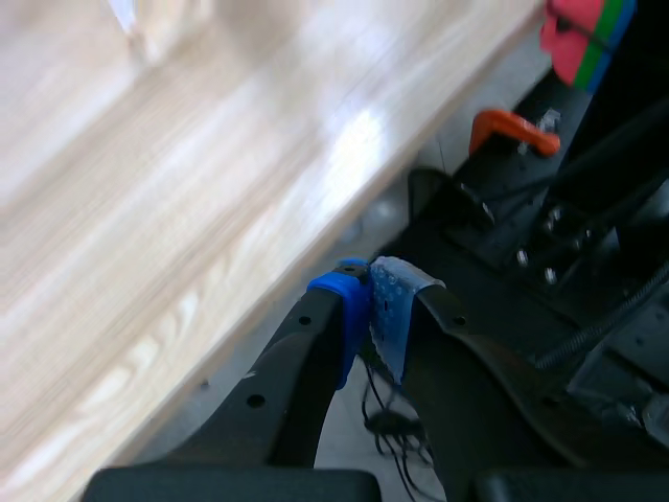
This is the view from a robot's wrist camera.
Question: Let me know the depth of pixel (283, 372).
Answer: Roughly 73mm from the viewpoint.

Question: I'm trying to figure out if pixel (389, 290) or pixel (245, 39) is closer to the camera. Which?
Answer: Pixel (389, 290).

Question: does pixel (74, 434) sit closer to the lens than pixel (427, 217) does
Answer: yes

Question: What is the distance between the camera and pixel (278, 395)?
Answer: Pixel (278, 395) sits about 67mm away.

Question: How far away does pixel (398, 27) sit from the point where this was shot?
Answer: That's 258mm.

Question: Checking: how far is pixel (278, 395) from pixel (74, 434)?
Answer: ~203mm

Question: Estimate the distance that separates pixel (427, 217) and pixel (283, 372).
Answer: About 398mm apart.

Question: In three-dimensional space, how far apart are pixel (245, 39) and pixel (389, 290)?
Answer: About 257mm, straight-line.

